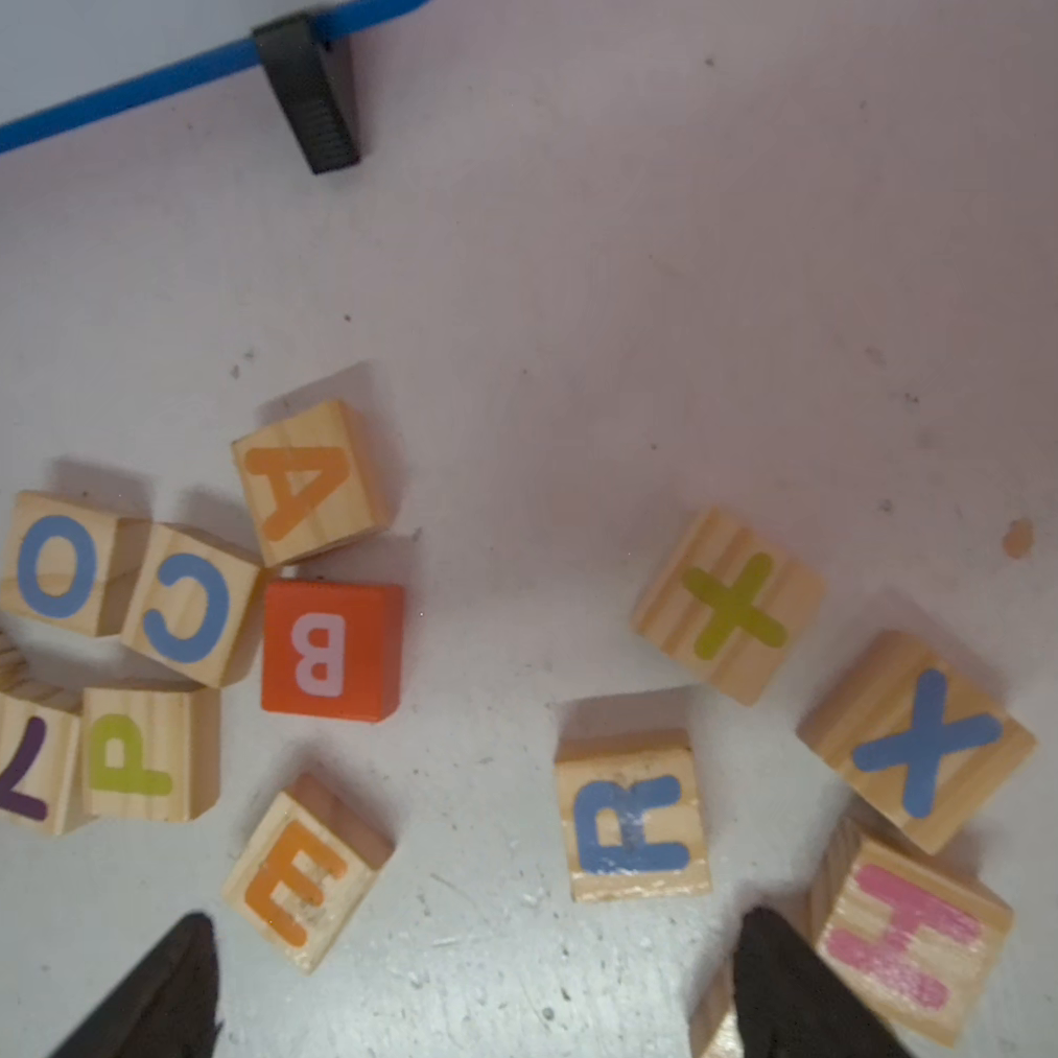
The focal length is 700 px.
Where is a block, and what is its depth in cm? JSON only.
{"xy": [731, 601], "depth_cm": 14.9}
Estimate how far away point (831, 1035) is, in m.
0.07
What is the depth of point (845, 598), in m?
0.16
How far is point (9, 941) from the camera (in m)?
0.20
